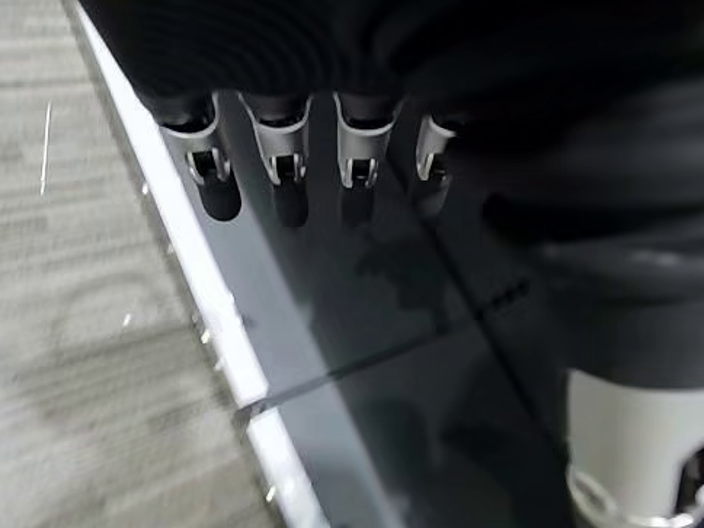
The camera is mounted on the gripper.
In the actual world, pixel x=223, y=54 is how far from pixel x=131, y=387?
58.9 cm
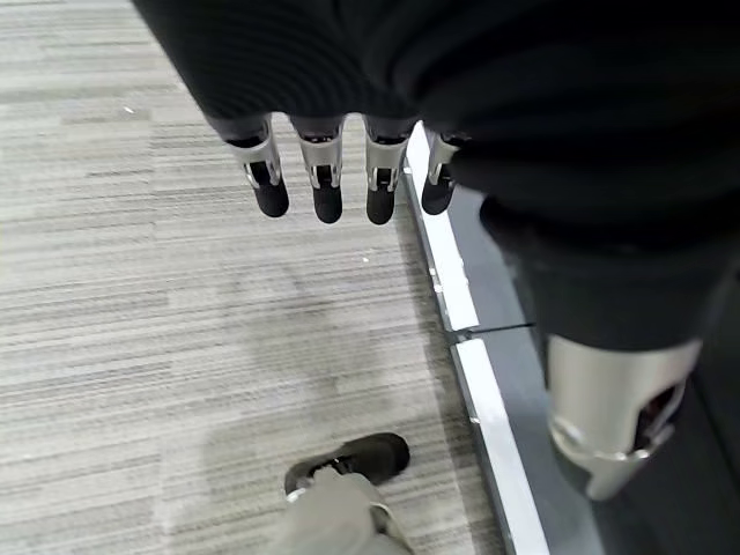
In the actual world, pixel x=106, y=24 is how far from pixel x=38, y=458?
86.9 cm
